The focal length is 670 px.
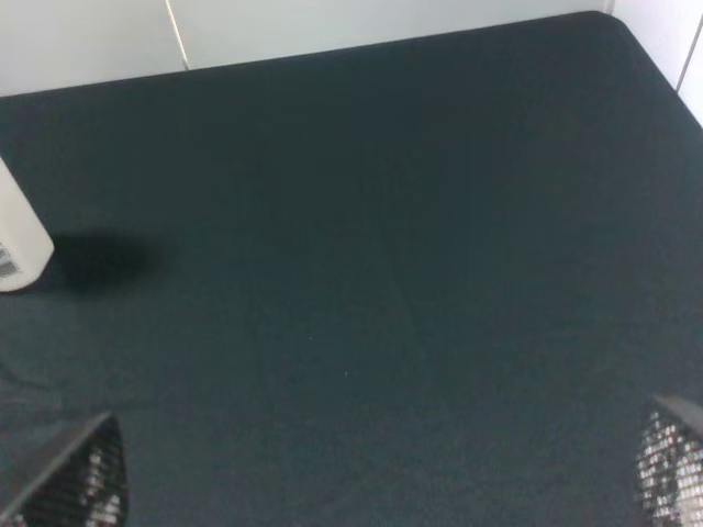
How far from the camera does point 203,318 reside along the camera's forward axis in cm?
46.3

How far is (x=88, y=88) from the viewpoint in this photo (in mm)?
648

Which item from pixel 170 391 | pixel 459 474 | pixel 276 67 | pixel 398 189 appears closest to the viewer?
pixel 459 474

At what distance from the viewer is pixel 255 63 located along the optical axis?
2.184ft

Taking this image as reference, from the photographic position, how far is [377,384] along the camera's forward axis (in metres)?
0.424

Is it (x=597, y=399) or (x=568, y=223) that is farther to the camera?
(x=568, y=223)

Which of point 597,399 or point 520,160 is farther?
point 520,160

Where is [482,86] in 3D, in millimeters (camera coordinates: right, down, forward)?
(119, -166, 625)

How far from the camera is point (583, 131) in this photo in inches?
22.67

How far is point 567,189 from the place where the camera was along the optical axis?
0.530 meters

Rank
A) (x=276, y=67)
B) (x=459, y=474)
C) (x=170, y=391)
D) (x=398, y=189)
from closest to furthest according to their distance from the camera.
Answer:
(x=459, y=474) → (x=170, y=391) → (x=398, y=189) → (x=276, y=67)

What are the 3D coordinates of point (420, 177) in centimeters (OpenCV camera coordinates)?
(5.4, -7.2, 54.8)

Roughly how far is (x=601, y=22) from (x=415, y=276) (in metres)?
0.388

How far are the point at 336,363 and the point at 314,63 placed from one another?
13.71 inches

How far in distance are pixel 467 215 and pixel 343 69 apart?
8.88 inches

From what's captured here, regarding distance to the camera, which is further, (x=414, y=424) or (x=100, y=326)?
(x=100, y=326)

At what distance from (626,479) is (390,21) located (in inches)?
18.96

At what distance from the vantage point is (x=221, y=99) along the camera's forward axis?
62.8 centimetres

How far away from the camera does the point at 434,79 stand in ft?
2.082

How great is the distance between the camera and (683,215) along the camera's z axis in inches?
19.96

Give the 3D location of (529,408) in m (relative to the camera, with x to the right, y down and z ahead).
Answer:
(0.107, 0.088, 0.408)

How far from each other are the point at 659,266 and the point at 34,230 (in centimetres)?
44.7

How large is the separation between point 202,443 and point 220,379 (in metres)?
0.044
